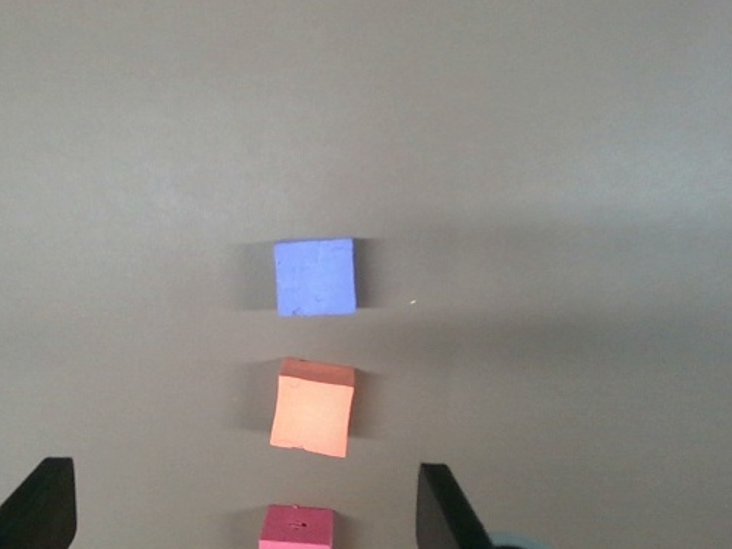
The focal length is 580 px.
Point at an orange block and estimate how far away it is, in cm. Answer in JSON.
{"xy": [314, 401], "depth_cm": 46.5}
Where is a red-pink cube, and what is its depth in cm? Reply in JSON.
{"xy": [297, 533], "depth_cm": 49.9}
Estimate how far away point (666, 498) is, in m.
0.499
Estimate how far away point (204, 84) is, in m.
0.505
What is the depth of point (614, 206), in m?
0.479
